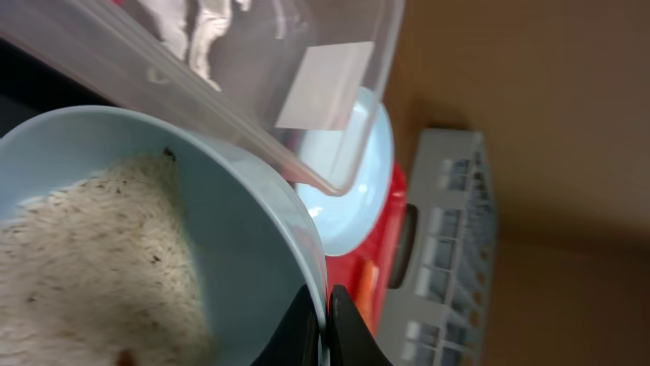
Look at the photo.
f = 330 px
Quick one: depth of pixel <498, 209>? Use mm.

~865 mm.

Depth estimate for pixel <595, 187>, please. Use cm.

~65.6 cm.

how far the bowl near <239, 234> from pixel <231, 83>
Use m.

~0.165 m.

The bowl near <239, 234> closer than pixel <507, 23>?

Yes.

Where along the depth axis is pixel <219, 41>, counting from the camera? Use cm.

~23.9 cm.

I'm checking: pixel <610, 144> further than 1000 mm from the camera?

No.

